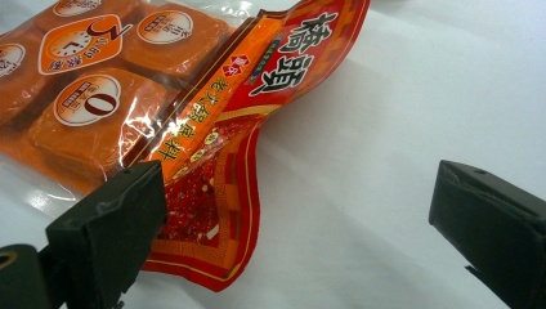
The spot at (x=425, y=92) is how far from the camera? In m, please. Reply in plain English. The distance between the lens and the spot at (x=425, y=92) is 0.180 m.
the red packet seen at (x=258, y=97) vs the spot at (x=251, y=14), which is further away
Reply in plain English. In terms of distance to the camera, between the red packet seen at (x=258, y=97) and the spot at (x=251, y=14) the larger belongs to the spot at (x=251, y=14).
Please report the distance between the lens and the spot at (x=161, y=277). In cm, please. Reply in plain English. From the viewpoint of this photo, the spot at (x=161, y=277) is 13.0 cm away.
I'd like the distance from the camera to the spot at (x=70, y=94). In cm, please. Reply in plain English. Looking through the camera, the spot at (x=70, y=94) is about 15.1 cm away.
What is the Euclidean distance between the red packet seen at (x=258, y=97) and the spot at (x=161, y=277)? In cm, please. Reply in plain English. Between the red packet seen at (x=258, y=97) and the spot at (x=161, y=277), the distance is 10.0 cm.
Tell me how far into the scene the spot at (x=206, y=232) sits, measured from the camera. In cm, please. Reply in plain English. The spot at (x=206, y=232) appears at a camera distance of 9.8 cm.
